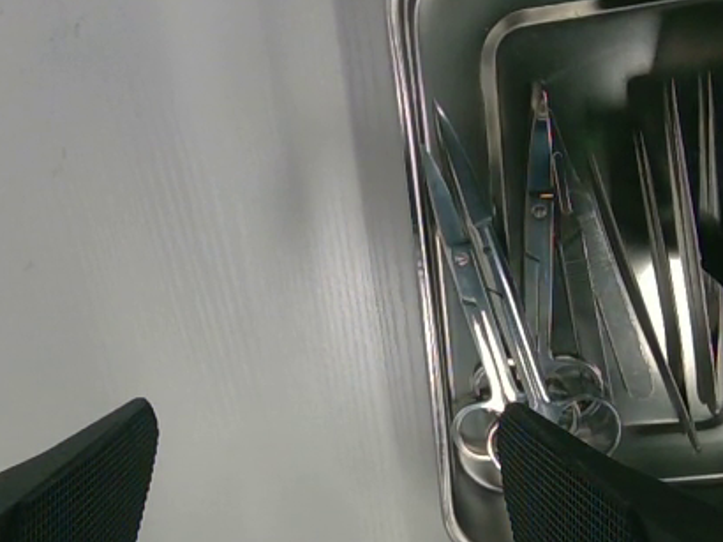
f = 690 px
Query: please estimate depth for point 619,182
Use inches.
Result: 10.5 inches
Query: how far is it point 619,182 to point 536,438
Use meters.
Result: 0.172 meters
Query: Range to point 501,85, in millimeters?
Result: 263 millimeters
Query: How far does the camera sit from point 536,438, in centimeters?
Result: 12.2 centimeters
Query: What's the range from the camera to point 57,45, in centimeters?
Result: 27.1 centimeters
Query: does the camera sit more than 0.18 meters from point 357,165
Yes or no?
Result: yes
